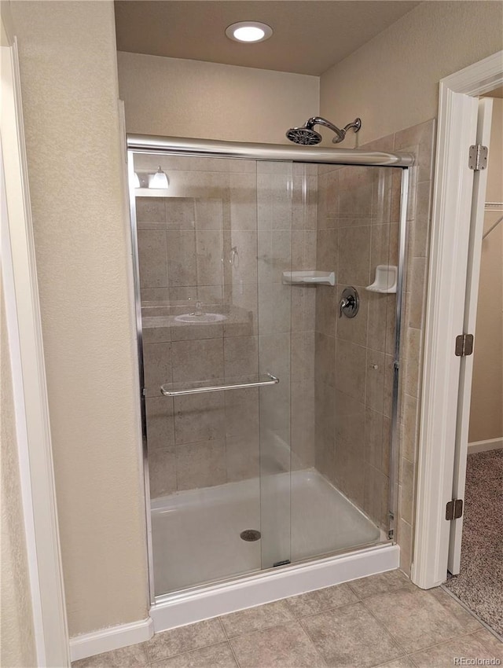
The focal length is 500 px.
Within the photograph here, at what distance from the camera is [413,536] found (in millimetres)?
2162

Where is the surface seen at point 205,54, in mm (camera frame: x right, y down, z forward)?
(-226, -1371, 2436)

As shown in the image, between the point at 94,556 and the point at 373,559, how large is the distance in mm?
1220

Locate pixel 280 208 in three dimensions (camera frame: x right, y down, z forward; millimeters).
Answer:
(118, -516, 2043)

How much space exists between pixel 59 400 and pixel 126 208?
2.21ft

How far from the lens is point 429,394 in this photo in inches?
78.9

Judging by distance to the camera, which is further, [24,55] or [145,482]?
[145,482]

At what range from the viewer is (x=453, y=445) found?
2051mm

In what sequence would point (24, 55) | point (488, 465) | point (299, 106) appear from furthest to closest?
point (488, 465)
point (299, 106)
point (24, 55)

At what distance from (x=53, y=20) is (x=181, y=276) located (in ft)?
3.30

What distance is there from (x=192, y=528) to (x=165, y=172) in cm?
167

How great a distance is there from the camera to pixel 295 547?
220 cm

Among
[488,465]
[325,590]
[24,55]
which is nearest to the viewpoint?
[24,55]

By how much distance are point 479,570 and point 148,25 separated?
280cm

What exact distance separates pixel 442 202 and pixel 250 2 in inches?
42.1

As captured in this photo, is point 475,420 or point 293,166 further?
point 475,420

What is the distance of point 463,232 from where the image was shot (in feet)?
6.23

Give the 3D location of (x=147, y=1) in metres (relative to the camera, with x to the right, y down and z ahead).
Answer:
(-0.40, -1.28, 1.90)

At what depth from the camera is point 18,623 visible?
1059 millimetres

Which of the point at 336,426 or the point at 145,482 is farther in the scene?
the point at 336,426

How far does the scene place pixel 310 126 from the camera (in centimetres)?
227

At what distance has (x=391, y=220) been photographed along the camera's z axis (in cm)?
211

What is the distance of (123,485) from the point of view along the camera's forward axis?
1758 millimetres
